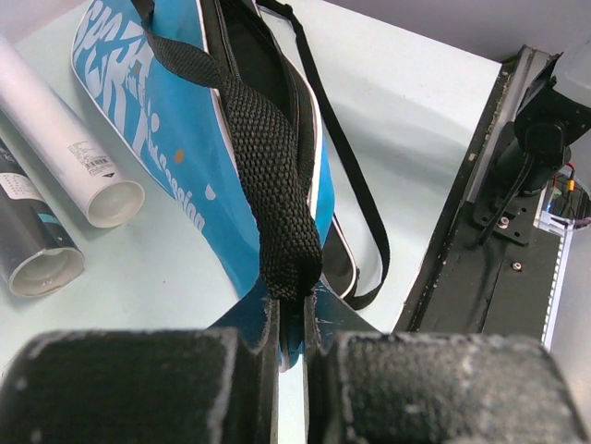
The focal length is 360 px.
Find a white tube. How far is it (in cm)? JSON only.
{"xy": [107, 198], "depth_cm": 38.3}
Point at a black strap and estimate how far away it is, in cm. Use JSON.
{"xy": [335, 131], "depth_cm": 50.8}
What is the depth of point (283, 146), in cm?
10.7
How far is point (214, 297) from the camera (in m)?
0.38
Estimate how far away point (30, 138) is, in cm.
40.9
